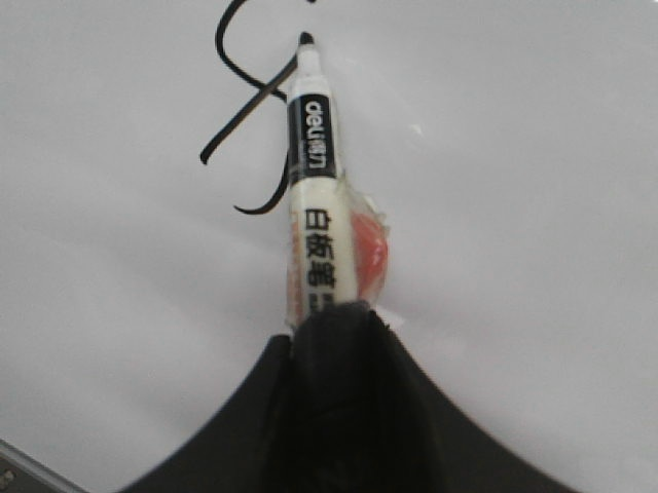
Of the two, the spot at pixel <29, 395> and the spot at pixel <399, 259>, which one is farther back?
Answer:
spot at pixel <29, 395>
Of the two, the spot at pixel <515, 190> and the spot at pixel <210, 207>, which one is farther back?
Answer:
spot at pixel <210, 207>
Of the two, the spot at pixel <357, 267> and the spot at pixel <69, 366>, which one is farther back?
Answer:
spot at pixel <69, 366>
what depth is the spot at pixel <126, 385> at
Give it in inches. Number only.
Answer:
10.9
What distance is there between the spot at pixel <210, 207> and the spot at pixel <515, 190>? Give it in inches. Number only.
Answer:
4.8
